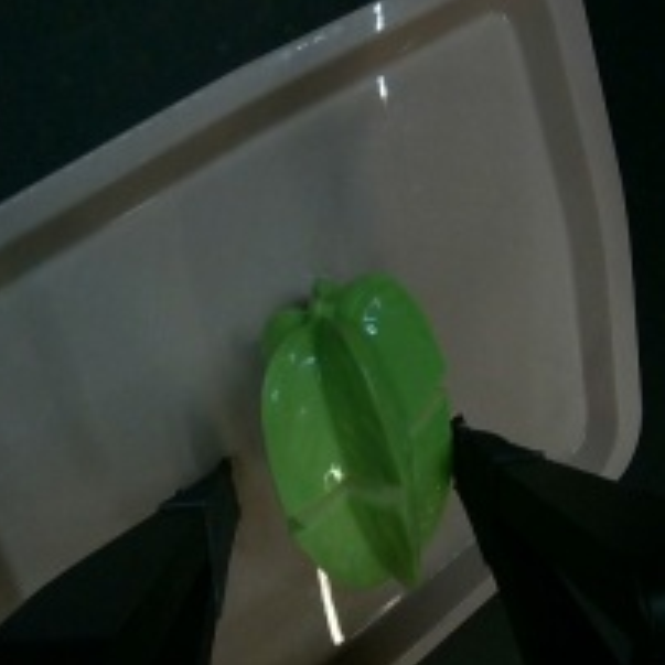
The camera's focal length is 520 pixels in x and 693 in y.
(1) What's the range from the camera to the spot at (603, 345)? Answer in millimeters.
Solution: 184
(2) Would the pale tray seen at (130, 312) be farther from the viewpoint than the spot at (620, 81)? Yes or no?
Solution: no
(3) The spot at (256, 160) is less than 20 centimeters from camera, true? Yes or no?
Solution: yes
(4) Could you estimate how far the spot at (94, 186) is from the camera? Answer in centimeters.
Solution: 12.8
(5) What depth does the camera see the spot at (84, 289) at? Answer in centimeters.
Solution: 13.6
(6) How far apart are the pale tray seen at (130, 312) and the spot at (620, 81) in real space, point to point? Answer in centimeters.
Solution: 17.2
